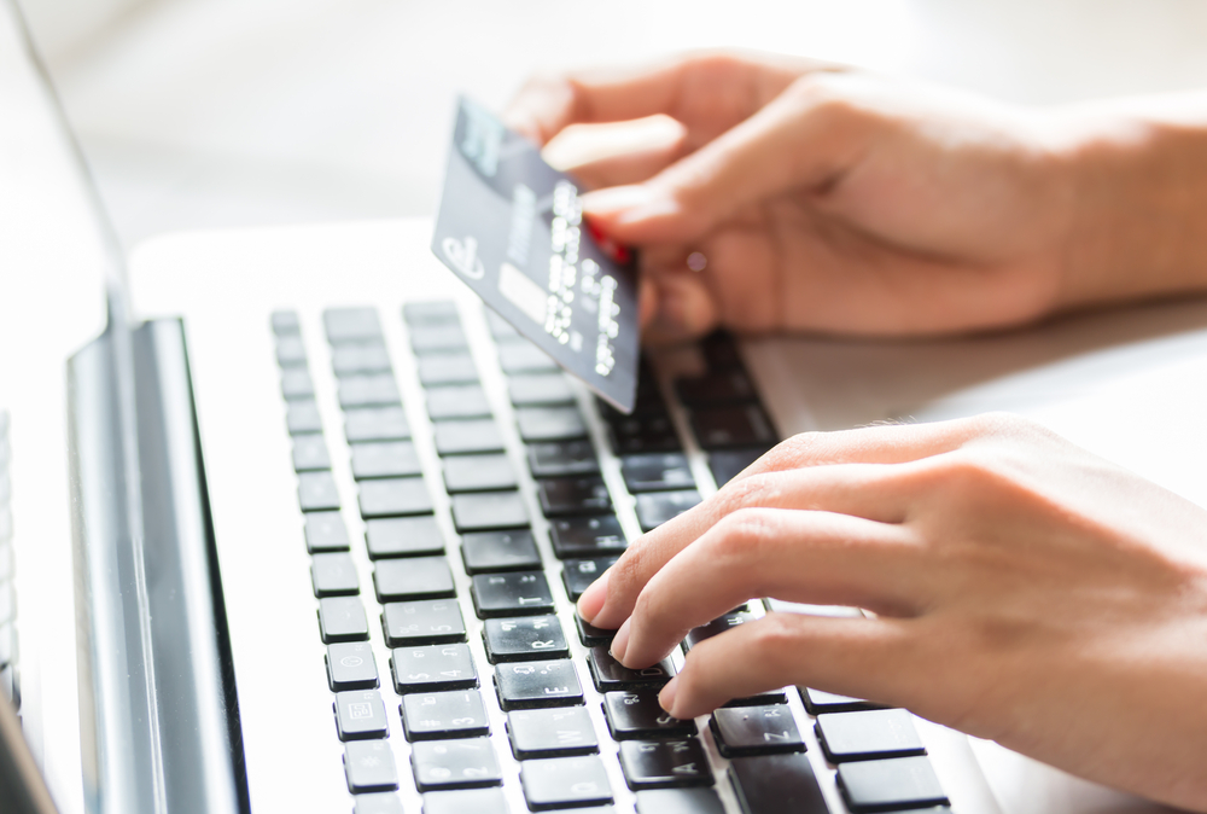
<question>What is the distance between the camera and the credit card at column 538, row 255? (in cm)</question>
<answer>The camera is 41.3 centimeters from the credit card at column 538, row 255.</answer>
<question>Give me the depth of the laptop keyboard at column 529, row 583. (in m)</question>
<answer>Close to 0.363 meters.</answer>
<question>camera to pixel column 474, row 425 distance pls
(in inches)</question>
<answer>Estimated at 16.2 inches.</answer>
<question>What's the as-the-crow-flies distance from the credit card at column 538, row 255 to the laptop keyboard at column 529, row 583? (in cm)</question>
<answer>Around 8.9 centimeters.</answer>
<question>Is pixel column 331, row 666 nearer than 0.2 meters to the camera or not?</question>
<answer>no</answer>
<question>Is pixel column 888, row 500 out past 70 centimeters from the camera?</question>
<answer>no</answer>
